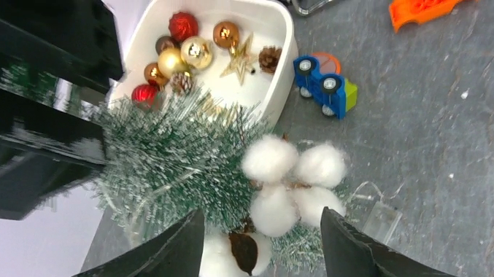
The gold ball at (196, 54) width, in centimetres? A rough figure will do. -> ~5 centimetres
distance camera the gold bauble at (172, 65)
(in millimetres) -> ~581 millimetres
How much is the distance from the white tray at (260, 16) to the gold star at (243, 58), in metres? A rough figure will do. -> ~0.08 metres
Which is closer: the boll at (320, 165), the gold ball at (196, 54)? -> the boll
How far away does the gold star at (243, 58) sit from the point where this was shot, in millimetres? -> ~547 millimetres
